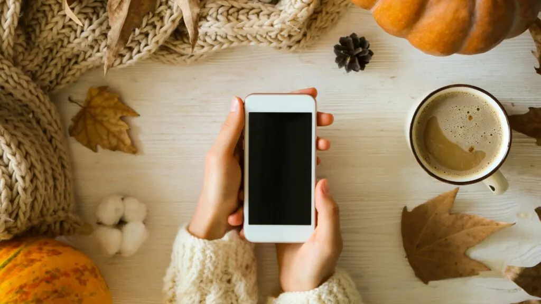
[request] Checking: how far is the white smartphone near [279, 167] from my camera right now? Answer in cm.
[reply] 66
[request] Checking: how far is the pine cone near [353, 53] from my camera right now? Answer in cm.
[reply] 69
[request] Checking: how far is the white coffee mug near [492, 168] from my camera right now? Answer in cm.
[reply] 64
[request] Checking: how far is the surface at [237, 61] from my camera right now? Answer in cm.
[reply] 70
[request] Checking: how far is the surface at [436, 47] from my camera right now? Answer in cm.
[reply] 61
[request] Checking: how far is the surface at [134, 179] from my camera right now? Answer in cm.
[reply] 70
